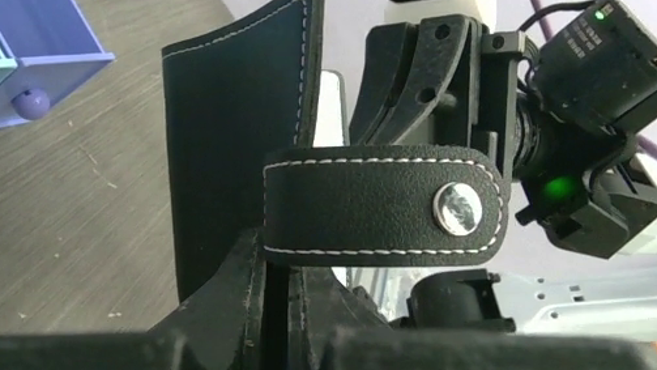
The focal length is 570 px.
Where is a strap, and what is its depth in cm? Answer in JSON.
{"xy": [383, 204], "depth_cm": 9.9}
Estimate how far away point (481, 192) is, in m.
0.101
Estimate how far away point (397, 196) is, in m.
0.099
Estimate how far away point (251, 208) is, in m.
0.151
